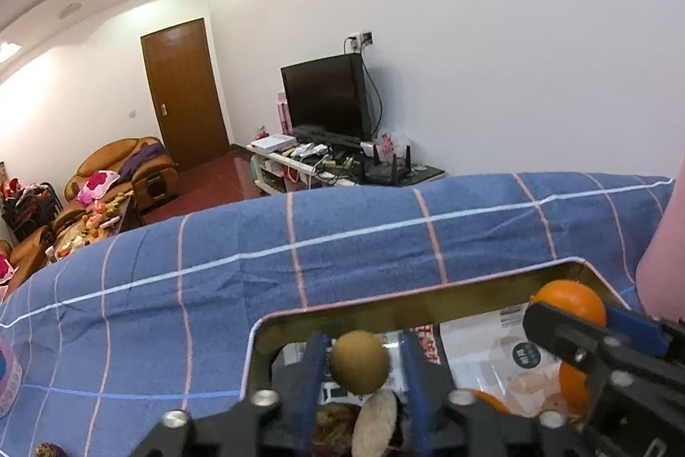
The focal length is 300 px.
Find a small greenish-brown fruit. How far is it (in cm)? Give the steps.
Location: (360, 360)
Endpoints: (349, 331), (368, 395)
Apparent size = sqrt((368 - 349)**2 + (395 - 331)**2) = 67 px
Real size ~ 2.4 cm
Distance from the camera = focal length * real size / apparent size = 300 * 2.4 / 67 = 10.7 cm
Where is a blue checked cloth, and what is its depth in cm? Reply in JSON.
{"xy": [372, 242], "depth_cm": 19.0}
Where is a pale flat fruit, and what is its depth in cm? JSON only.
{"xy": [374, 425], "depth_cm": 9.9}
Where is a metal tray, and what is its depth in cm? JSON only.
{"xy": [252, 356], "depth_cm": 12.9}
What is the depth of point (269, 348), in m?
0.154
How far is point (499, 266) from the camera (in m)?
0.187
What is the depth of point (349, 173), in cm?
125.0
